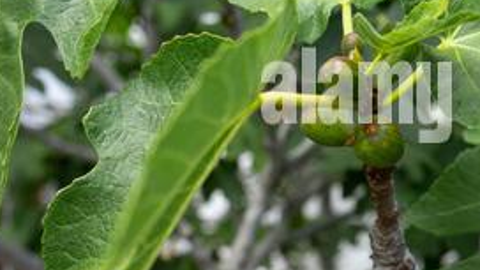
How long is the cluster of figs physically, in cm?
Based on the photo, the length of the cluster of figs is estimated at 5.6 cm.

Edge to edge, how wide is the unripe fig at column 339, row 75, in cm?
The unripe fig at column 339, row 75 measures 2.1 cm across.

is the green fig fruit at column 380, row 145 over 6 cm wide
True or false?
false

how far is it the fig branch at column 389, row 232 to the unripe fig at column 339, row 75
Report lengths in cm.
A straight line from the fig branch at column 389, row 232 to the unripe fig at column 339, row 75 would be 11.0 cm long.

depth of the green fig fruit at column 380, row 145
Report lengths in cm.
The green fig fruit at column 380, row 145 is at a depth of 76.7 cm.

